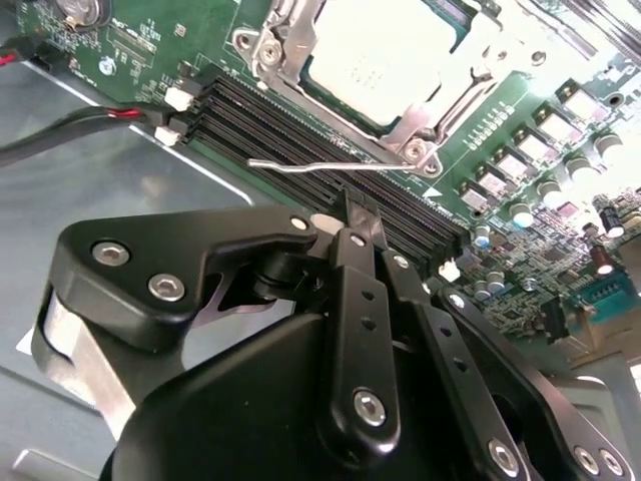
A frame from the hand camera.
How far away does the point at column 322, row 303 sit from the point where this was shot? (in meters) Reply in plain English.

The distance from the camera to the point at column 322, row 303 is 0.098 m.

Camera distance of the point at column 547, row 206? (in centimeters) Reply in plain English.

The point at column 547, row 206 is at a depth of 17.1 cm.

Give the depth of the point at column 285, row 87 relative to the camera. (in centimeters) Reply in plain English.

Measured from the camera, the point at column 285, row 87 is 16.1 cm away.

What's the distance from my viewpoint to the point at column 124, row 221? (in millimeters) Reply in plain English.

Relative to the camera, the point at column 124, row 221 sits at a depth of 82 mm.

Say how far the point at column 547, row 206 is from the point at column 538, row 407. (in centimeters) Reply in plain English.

The distance from the point at column 547, row 206 to the point at column 538, row 407 is 10.9 cm.

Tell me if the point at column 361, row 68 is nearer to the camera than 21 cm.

yep

